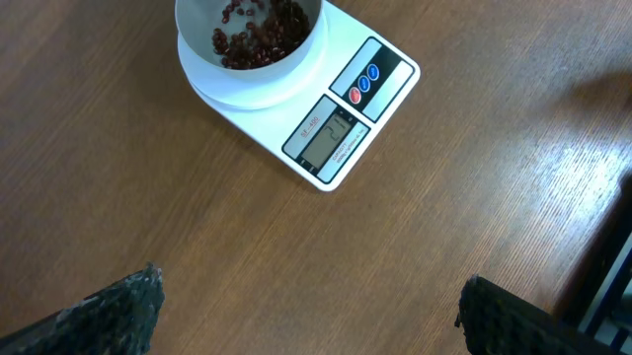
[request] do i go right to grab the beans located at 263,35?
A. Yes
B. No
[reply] B
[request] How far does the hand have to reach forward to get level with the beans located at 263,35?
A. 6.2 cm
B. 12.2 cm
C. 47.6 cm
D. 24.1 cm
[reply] D
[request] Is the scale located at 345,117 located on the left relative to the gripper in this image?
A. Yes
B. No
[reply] B
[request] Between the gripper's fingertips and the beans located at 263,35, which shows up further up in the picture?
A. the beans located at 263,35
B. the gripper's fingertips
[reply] A
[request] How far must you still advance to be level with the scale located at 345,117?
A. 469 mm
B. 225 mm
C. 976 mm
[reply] B
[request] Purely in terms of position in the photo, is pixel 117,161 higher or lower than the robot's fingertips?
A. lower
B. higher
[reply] B
